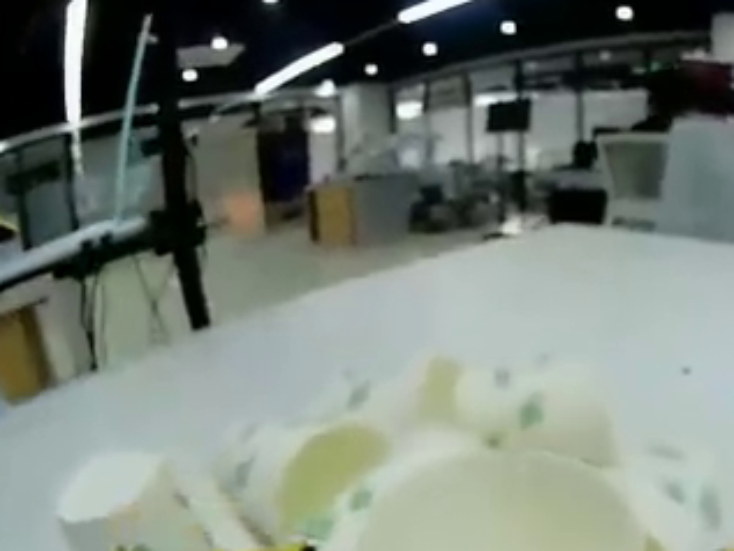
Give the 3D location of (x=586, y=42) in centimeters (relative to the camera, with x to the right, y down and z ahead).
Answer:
(236.0, -284.4, 492.4)

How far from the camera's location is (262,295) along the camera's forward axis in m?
4.102

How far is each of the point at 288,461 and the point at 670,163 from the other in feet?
3.364

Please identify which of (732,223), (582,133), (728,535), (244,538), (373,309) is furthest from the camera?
(582,133)

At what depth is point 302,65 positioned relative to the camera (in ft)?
19.201

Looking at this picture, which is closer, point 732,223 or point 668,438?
point 668,438

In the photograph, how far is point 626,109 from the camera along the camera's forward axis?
4.923m

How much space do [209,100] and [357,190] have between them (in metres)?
2.650

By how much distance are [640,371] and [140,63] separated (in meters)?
0.617

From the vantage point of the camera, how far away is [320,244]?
581.1 centimetres

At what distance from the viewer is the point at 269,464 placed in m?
0.191

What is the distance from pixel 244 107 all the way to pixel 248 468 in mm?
6549

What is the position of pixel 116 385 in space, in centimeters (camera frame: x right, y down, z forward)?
(-27.8, 10.4, 47.5)

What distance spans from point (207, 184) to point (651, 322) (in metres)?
6.359

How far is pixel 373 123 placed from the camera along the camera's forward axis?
583.9cm

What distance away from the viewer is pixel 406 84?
5.662 metres

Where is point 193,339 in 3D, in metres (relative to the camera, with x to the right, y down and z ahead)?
(-0.220, 0.071, 0.585)

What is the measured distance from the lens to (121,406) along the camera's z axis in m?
0.420

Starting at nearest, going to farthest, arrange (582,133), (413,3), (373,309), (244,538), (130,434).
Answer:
(244,538), (130,434), (373,309), (413,3), (582,133)

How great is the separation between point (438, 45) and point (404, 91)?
27.86 inches

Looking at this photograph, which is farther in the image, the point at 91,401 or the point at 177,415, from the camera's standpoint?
the point at 91,401

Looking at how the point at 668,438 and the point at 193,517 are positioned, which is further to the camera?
the point at 668,438

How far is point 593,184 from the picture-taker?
13.325ft
